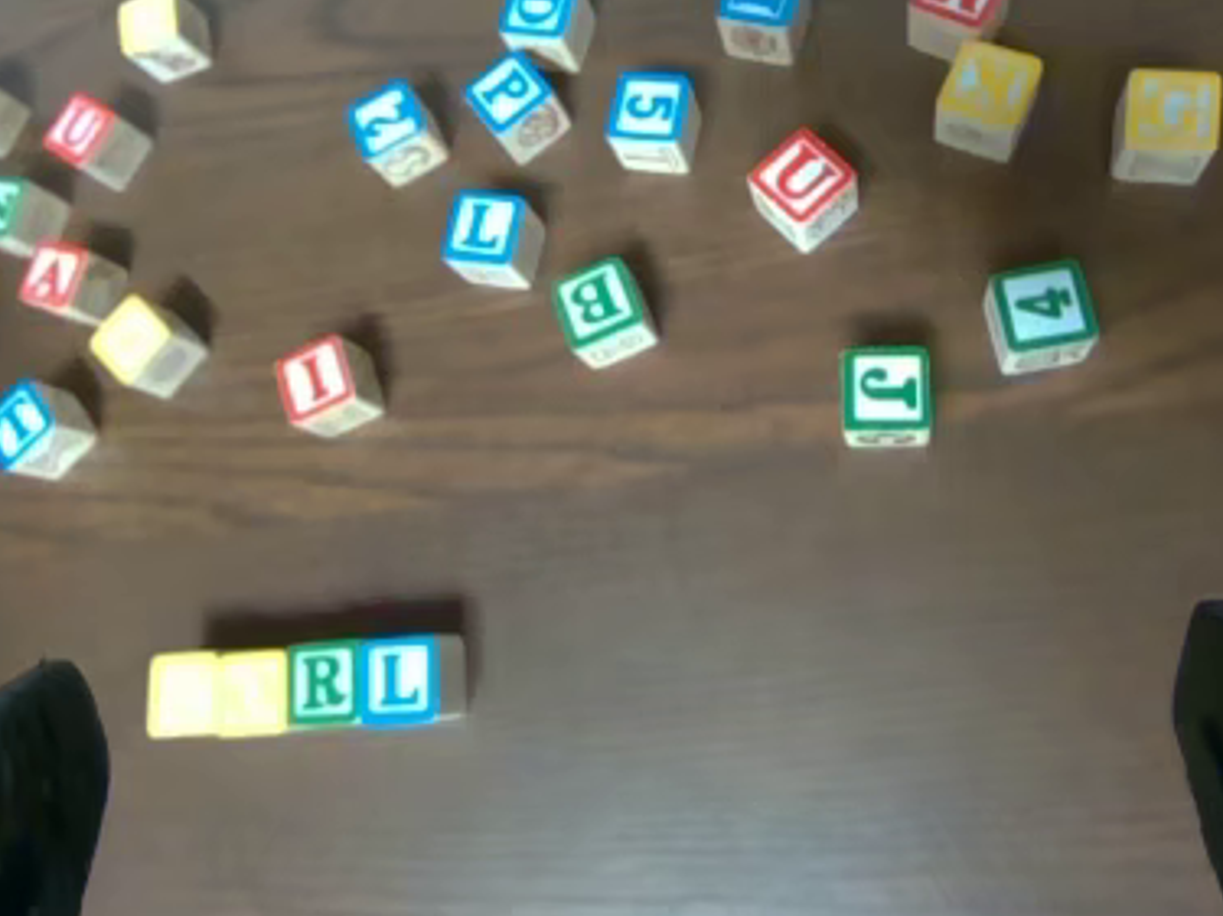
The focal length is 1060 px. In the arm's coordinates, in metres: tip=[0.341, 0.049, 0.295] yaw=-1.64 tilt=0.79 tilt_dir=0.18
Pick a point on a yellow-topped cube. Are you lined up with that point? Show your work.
Yellow-topped cube: at (989, 89)
Where the gripper would land if lowered vertically: (822, 714)
Offset right in the image ≈ 0.076 m
Offset up in the image ≈ 0.220 m
Image right, in the arm's axes = (cos(yaw), sin(yaw)) = (cos(-1.64), sin(-1.64)) = (-0.069, -0.998)
Image up, in the arm's axes = (-sin(yaw), cos(yaw)) = (0.998, -0.069)
Move = offset right × image right + offset up × image up = 0.076 × (-0.069, -0.998) + 0.220 × (0.998, -0.069) = (0.214, -0.091) m
Goal = tip + move = (0.341, 0.049) + (0.214, -0.091) = (0.555, -0.042) m
Length of the move = √(0.214² + (-0.091)²) = 0.233 m
Lined up (within 0.02 m)? 0.233 ≥ 0.02, so no
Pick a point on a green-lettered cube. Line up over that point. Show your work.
Green-lettered cube: at (1041, 308)
Where the gripper would land if lowered vertically: (822, 714)
Offset right in the image ≈ 0.085 m
Offset up in the image ≈ 0.133 m
Image right, in the arm's axes = (cos(yaw), sin(yaw)) = (cos(-1.64), sin(-1.64)) = (-0.069, -0.998)
Image up, in the arm's axes = (-sin(yaw), cos(yaw)) = (0.998, -0.069)
Move = offset right × image right + offset up × image up = 0.085 × (-0.069, -0.998) + 0.133 × (0.998, -0.069) = (0.127, -0.094) m
Goal = tip + move = (0.341, 0.049) + (0.127, -0.094) = (0.468, -0.045) m
Length of the move = √(0.127² + (-0.094)²) = 0.158 m
Lined up before moving (within 0.02 m)? 0.158 ≥ 0.02, so no
